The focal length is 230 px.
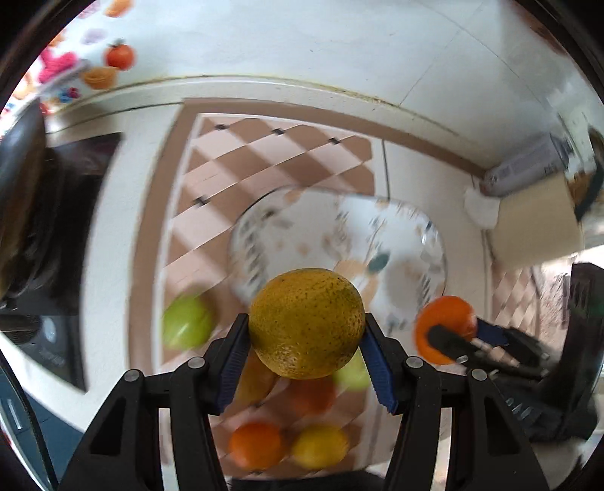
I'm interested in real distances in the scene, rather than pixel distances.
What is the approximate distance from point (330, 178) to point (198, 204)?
174mm

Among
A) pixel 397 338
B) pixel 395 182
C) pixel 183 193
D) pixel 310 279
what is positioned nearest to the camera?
pixel 310 279

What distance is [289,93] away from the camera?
0.280 meters

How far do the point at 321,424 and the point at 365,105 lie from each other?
443 millimetres

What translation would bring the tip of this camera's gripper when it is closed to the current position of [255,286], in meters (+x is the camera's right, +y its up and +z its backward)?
(-0.051, 0.003, -0.108)

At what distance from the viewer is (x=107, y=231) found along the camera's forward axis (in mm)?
223

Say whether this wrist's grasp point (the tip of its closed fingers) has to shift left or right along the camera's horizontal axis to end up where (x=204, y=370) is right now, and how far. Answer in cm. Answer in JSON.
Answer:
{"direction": "left", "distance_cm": 3.5}

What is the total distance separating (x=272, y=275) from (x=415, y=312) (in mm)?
185

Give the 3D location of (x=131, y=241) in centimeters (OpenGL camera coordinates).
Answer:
(-21.6, 1.8, -23.0)

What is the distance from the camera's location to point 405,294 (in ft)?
0.920

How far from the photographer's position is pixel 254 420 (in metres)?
0.226

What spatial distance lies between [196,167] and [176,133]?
77 mm

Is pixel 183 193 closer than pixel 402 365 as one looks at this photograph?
No

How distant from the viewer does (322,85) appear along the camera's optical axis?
0.273m

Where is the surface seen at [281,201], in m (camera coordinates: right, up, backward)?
(-0.025, 0.063, -0.256)

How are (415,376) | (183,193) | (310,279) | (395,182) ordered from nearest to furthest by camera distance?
(415,376) < (310,279) < (183,193) < (395,182)

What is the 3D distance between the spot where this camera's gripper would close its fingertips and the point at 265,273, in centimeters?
12.8

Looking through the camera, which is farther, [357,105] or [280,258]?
[357,105]

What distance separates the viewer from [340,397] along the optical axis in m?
0.251

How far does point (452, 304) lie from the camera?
0.156 m

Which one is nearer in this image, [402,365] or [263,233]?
[402,365]

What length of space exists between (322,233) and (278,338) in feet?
0.620

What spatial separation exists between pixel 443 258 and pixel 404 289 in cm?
7.4

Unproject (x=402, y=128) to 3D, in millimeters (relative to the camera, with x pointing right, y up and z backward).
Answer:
(172, 224, -333)

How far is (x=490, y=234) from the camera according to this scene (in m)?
0.335

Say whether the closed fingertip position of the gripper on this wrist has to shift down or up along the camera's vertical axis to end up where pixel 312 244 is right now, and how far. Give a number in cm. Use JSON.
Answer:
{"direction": "up", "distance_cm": 4.9}

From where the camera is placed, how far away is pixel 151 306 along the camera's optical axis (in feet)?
0.736
